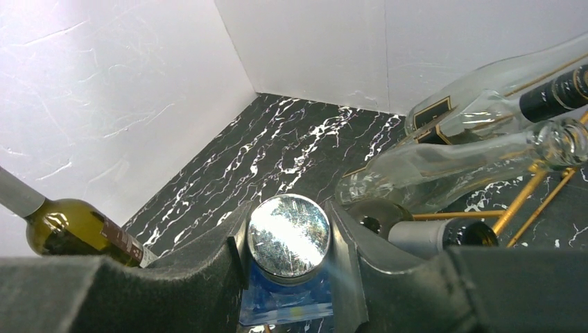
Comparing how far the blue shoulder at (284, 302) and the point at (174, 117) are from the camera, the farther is the point at (174, 117).
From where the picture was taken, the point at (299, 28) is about 601mm away.
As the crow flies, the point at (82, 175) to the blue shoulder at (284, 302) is 617mm.
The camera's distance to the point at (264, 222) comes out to 120mm.
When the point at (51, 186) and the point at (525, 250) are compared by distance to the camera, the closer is the point at (525, 250).
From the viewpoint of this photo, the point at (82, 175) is 588mm away.
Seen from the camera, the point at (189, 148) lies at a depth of 751mm.
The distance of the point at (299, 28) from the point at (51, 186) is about 562mm.
